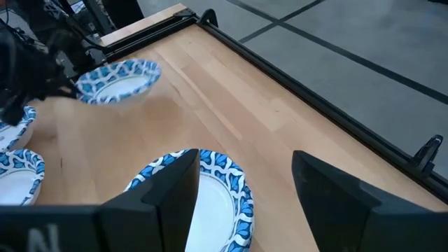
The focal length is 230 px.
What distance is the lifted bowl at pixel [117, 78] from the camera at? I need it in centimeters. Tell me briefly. Maybe 54.2 cm.
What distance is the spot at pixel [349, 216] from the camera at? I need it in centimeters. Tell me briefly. Maybe 6.6 cm.
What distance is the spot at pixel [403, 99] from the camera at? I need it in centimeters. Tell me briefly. Maybe 153.0 cm.
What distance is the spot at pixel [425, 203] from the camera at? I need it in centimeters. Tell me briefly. Maybe 31.4 cm.
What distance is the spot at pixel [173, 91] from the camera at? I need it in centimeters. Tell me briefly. Maybe 55.8 cm.
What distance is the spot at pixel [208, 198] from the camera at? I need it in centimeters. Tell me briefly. Maybe 33.8 cm.
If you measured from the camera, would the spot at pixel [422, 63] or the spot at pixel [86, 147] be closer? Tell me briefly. The spot at pixel [86, 147], by the look of it.
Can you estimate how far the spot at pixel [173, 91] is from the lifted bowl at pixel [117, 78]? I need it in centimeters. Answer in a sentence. It's about 13.5 cm.
